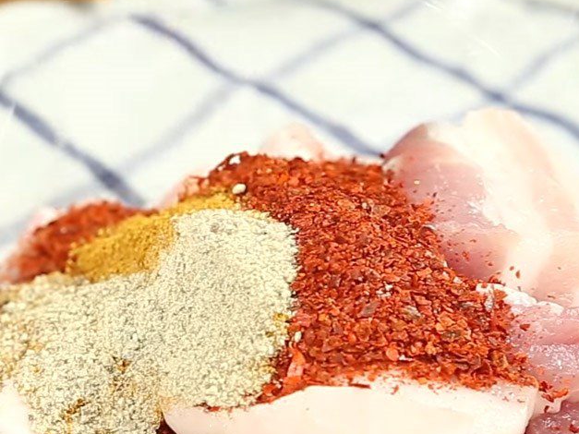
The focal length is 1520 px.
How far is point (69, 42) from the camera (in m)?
0.310
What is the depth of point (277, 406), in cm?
21.7
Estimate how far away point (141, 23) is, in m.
0.321
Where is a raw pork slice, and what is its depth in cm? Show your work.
Location: (376, 429)
Opposite edges: (171, 427), (523, 432)
Apparent span = √((523 - 171)² + (432 - 427)²) = 352 px
Actual span ≈ 5.0 cm
Depth = focal length · actual span / apparent span = 1520 · 5.0 / 352 = 21.6 cm
